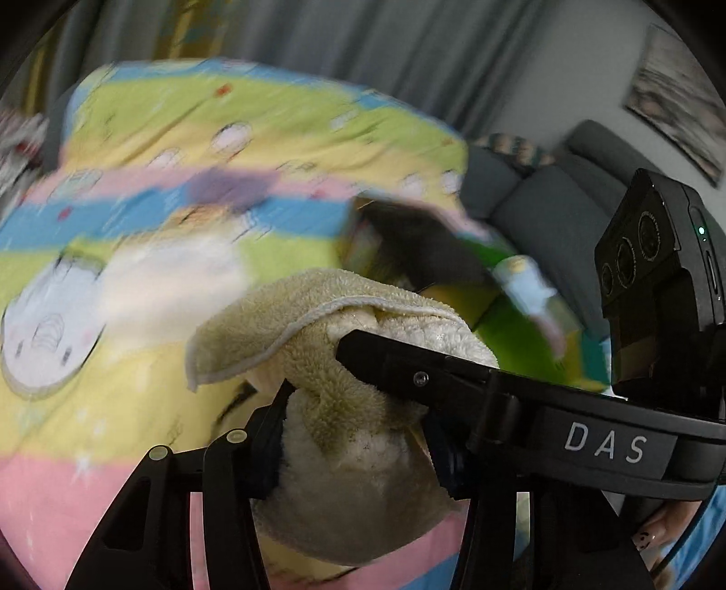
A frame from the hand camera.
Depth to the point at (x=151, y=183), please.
30.4 cm
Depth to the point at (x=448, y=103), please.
98.3 cm
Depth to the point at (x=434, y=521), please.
8.3 cm
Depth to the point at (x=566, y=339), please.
27.3 cm
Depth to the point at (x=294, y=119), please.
45.2 cm
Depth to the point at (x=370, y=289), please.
11.2 cm
